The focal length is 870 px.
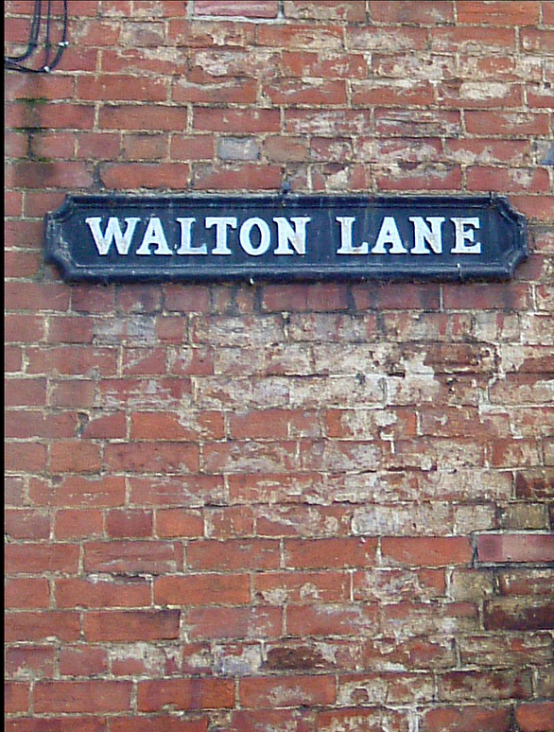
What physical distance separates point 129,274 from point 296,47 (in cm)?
82

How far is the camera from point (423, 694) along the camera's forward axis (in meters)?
2.24

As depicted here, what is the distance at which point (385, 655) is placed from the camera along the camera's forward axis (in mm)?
2246

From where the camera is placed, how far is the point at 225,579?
226cm

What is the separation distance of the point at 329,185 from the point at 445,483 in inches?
34.6

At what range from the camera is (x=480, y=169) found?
246 cm

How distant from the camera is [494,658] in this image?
2266 millimetres

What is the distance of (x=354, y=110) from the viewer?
2.47 m

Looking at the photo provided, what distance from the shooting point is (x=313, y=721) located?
2220mm

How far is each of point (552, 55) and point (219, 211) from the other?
1.08 m

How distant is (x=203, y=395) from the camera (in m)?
2.33

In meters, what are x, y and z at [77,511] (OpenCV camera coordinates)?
(-0.52, 0.38, 2.26)

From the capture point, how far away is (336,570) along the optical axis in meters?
2.27

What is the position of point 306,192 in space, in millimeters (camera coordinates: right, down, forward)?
(83, -483, 2421)

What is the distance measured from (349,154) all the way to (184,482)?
102cm

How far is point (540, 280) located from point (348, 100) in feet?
2.43

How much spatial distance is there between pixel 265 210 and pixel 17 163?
698 mm

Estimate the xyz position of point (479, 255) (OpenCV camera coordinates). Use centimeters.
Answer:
(56, -31, 241)
